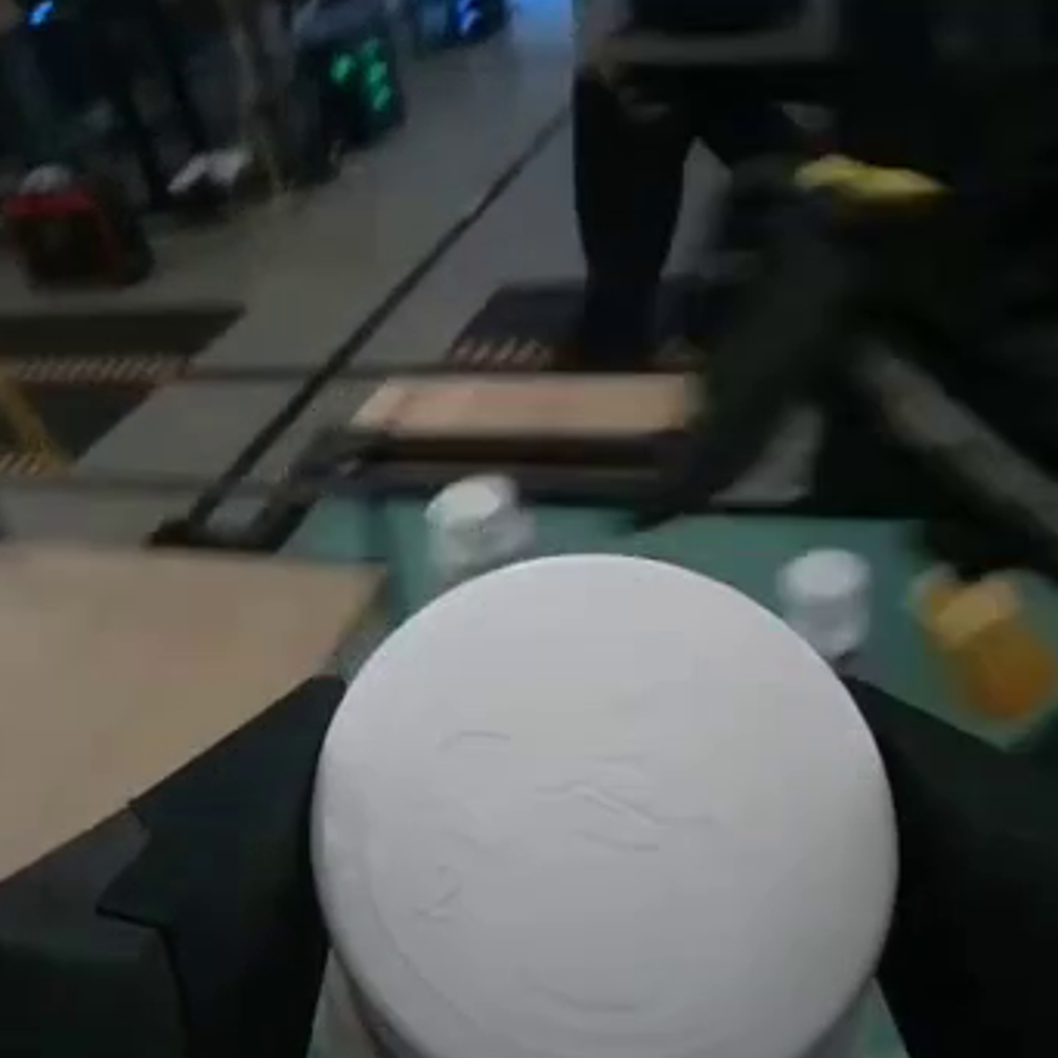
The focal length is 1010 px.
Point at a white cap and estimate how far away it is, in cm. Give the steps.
Pixel: (827, 576)
Edges: (781, 604), (867, 604)
Apparent span = 867 - 781 = 86 px
True span ≈ 3.7 cm
Depth = focal length * true span / apparent span = 1010 * 3.7 / 86 = 43.5 cm
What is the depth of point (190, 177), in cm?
430.7
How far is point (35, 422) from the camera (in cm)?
310.4
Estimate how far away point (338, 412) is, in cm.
280.4
